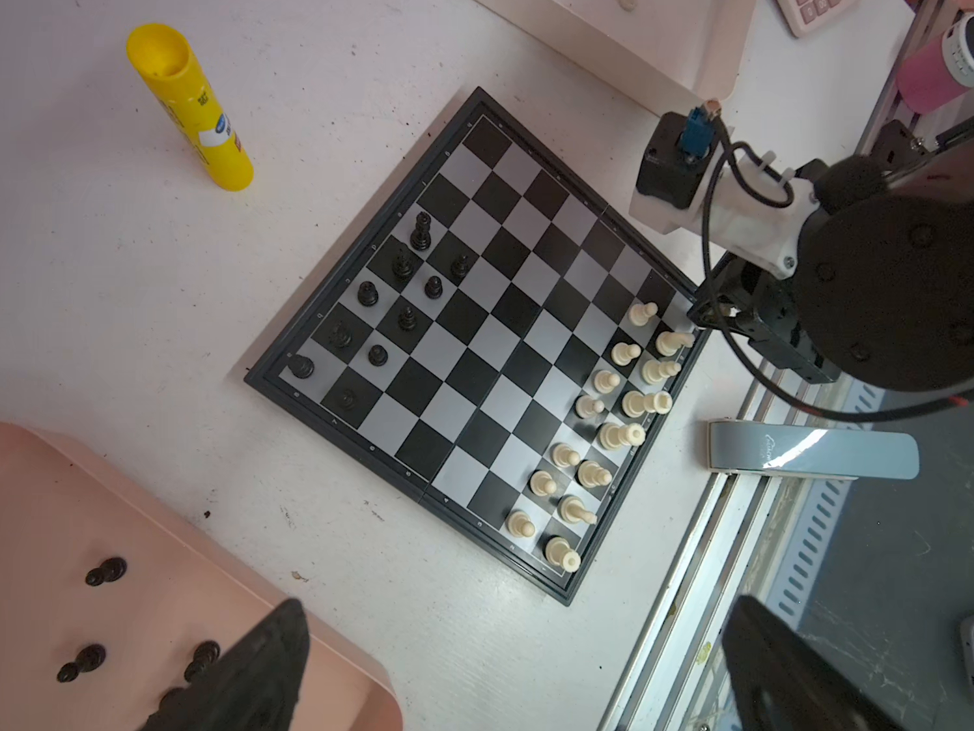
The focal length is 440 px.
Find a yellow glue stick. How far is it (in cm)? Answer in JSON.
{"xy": [161, 55], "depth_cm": 19.9}
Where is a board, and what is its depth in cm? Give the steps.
Location: (456, 416)
Endpoints: (405, 492), (608, 205)
Size in the image = sqrt((608 - 405)^2 + (492 - 205)^2) = 352 px
True size: about 24.5 cm
Depth = focal length * true size / size in the image = 440 * 24.5 / 352 = 30.6 cm
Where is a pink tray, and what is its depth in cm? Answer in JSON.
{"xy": [9, 511], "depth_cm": 23.7}
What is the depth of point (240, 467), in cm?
27.1
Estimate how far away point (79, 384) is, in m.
0.25
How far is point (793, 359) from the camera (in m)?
0.24
